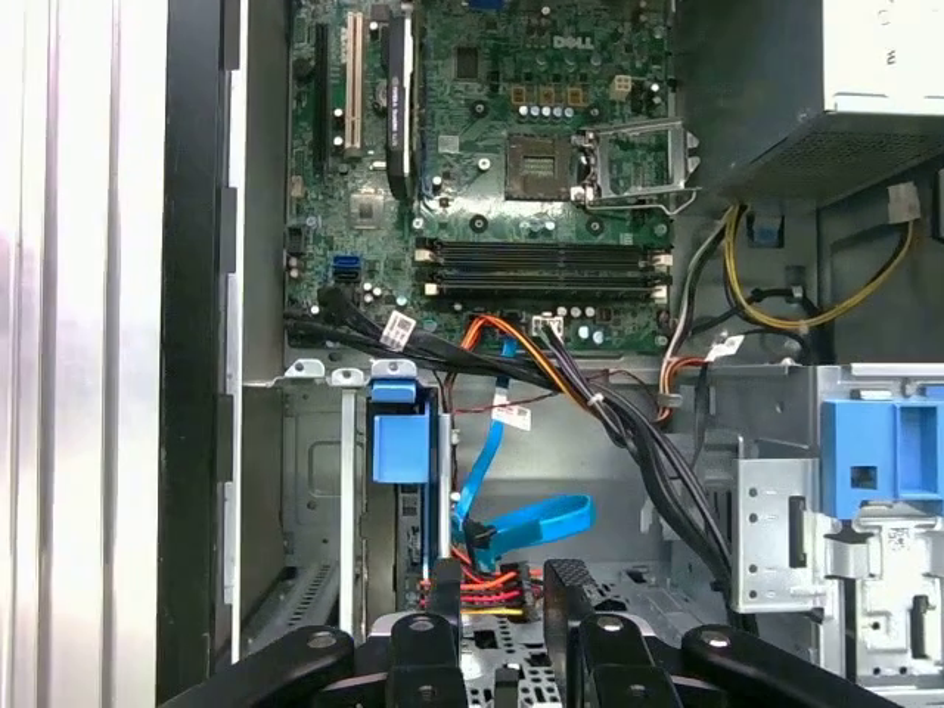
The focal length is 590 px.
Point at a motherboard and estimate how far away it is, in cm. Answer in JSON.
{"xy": [487, 158], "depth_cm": 37.4}
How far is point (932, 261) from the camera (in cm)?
30.2
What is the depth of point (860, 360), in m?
0.354
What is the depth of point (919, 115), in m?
0.243
